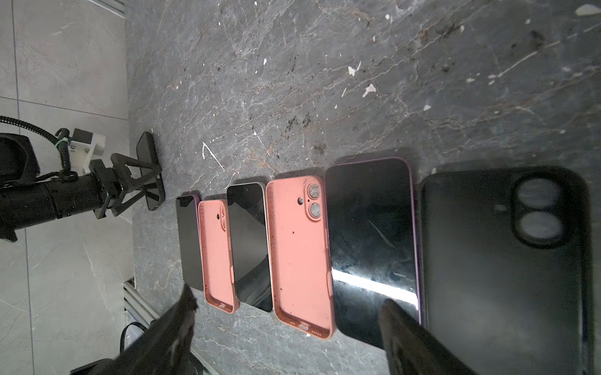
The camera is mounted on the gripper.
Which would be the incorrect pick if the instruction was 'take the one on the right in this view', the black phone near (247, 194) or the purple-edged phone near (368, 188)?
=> the black phone
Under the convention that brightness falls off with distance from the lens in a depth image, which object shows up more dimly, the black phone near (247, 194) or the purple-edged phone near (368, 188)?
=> the black phone
